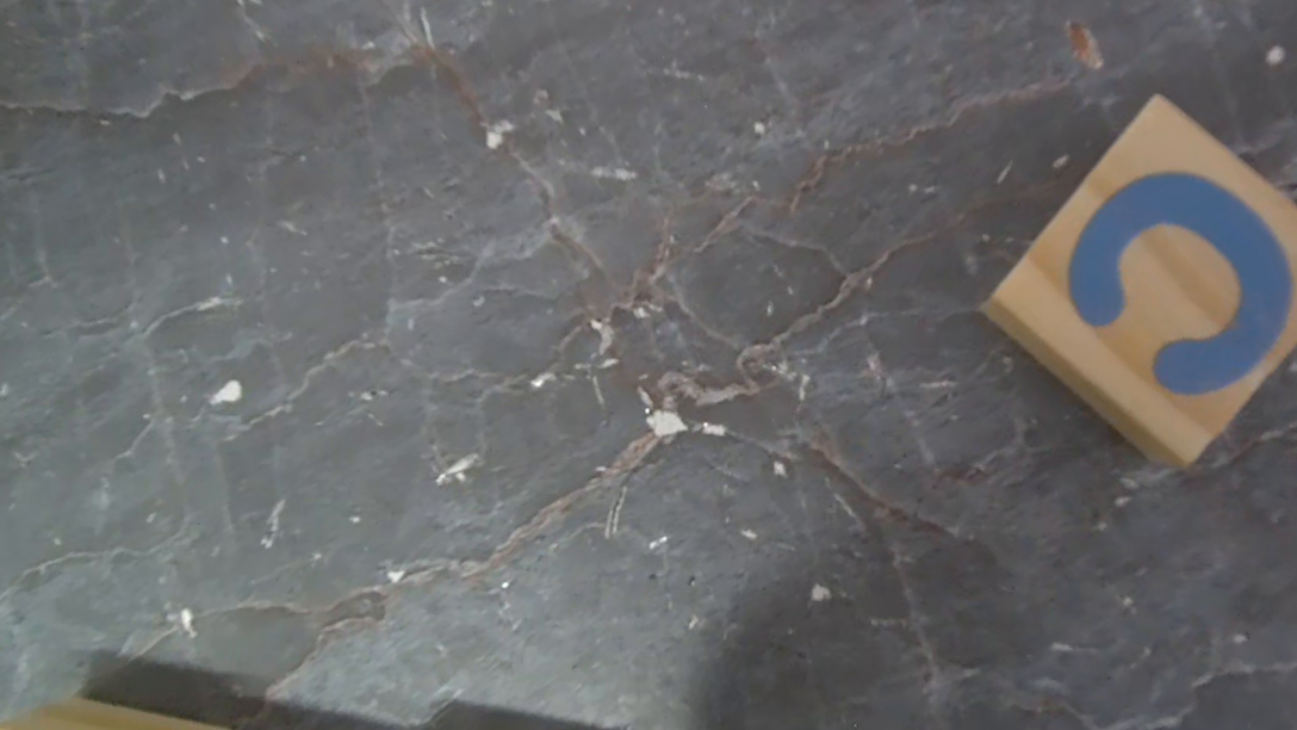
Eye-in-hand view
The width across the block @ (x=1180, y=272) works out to 30 mm.
